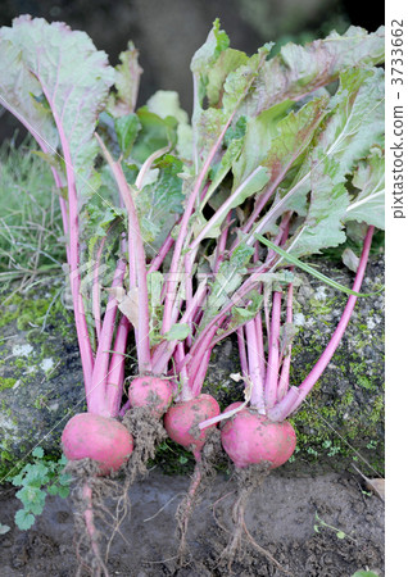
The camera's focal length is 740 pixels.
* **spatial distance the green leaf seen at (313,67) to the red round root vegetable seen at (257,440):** 15.0 inches
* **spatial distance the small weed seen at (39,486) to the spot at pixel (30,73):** 15.7 inches
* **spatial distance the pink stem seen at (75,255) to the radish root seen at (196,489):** 9.5 inches
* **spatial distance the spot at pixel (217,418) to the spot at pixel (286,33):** 18.0 inches
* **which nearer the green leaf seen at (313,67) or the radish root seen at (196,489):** the radish root
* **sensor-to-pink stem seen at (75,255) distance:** 27.3 inches
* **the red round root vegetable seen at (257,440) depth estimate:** 23.8 inches
